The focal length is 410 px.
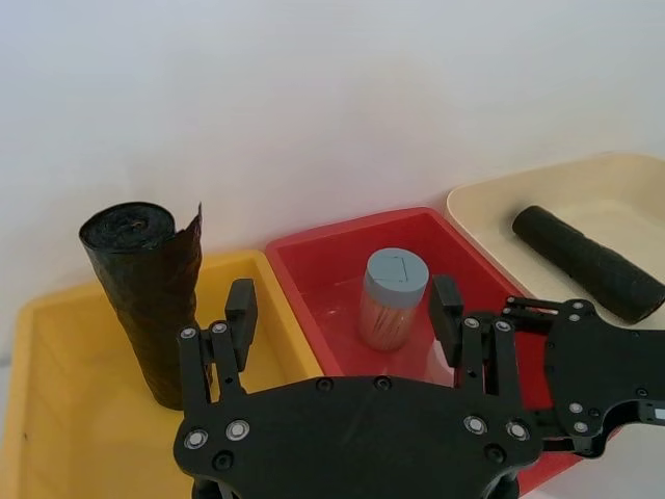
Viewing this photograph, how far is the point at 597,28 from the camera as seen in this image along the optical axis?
40.6 centimetres

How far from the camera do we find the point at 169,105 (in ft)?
0.896

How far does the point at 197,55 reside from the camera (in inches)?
10.29

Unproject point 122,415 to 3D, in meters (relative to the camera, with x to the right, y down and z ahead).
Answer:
(-0.160, 0.126, 0.310)

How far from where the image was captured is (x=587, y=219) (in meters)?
0.562

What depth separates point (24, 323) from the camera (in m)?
0.287

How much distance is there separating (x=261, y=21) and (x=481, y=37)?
0.199 metres

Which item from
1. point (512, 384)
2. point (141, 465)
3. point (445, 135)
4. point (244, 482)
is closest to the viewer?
point (244, 482)

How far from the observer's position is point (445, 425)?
0.353 ft

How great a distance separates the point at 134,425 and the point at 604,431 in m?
0.302

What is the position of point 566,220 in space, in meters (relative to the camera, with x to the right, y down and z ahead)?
(0.327, -0.041, 0.564)

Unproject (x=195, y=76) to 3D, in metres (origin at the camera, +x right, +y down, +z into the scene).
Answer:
(-0.090, -0.115, 0.269)

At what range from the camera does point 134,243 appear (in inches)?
8.37

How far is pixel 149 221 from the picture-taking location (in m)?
0.227

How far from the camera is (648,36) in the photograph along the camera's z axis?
17.58 inches

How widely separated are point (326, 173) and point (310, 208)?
0.038m

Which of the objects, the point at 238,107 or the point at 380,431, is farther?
the point at 238,107

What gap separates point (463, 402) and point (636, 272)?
15.59 inches

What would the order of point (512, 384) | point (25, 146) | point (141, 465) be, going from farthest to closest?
point (141, 465)
point (25, 146)
point (512, 384)

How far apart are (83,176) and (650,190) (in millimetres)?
663

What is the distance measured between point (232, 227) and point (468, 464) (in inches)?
11.59

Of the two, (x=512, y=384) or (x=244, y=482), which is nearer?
(x=244, y=482)

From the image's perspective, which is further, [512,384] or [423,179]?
[423,179]
